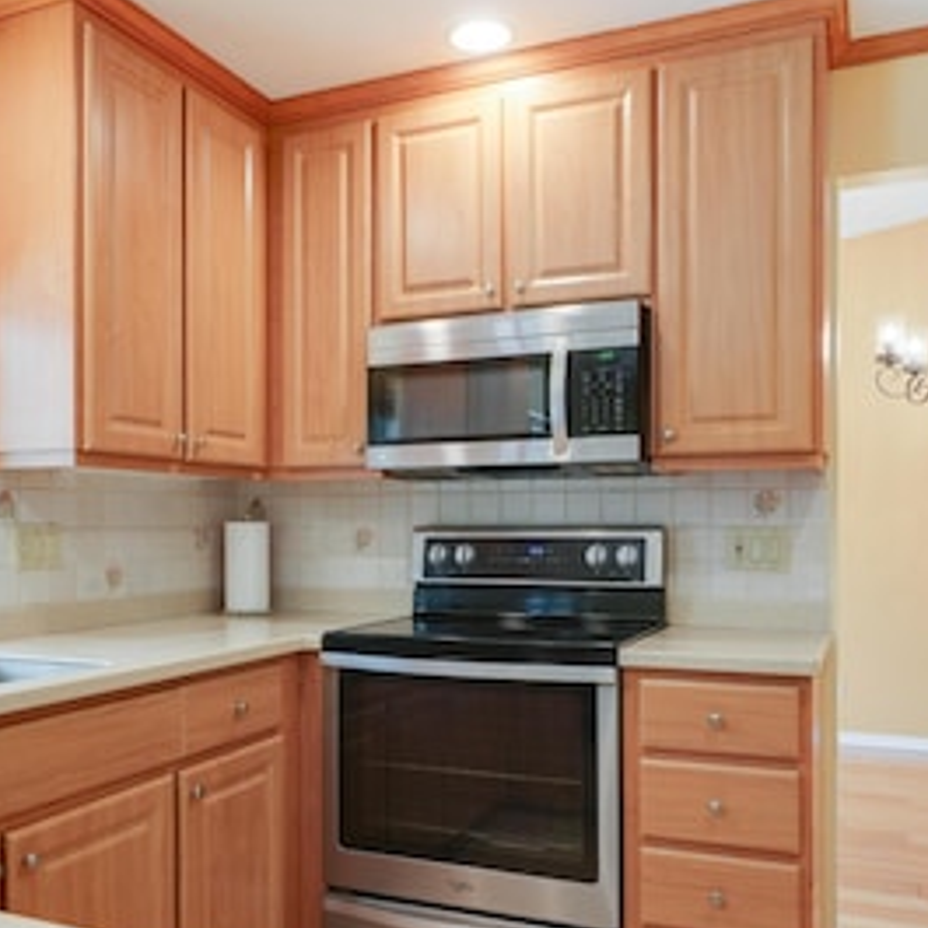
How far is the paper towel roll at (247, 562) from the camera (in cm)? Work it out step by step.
Edge pixels: (247, 520), (247, 615)
Actual size ~ 28.6 cm
Size in pixels = 615 - 520 = 95 px
Focal length ~ 1050 px
Distance from the camera = focal length * actual size / size in pixels = 1050 * 28.6 / 95 = 316.1 cm
